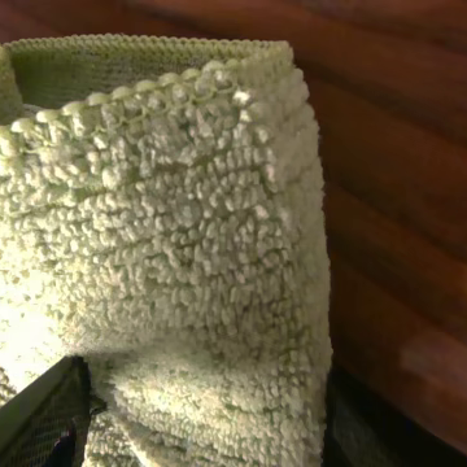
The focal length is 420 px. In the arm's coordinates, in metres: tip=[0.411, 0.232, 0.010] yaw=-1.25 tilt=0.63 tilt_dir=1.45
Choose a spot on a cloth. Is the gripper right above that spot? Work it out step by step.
Cloth: pixel (90, 164)
Where the gripper would land: (191, 385)
Gap right in the picture ~ -0.006 m
Gap up in the picture ~ 0.049 m
Picture right, in the arm's axes = (cos(yaw), sin(yaw)) = (cos(-1.25), sin(-1.25)) = (0.315, -0.949)
Picture up, in the arm's axes = (-sin(yaw), cos(yaw)) = (0.949, 0.315)
Move = gap right * picture right + gap up * picture up = -0.006 * (0.315, -0.949) + 0.049 * (0.949, 0.315) = (0.045, 0.021) m
New position = tip + move = (0.411, 0.232) + (0.045, 0.021) = (0.456, 0.253) m
Distance to move = sqrt(0.045**2 + 0.021**2) = 0.050 m
Lined up (within 0.02 m)? 0.050 >= 0.02, so no
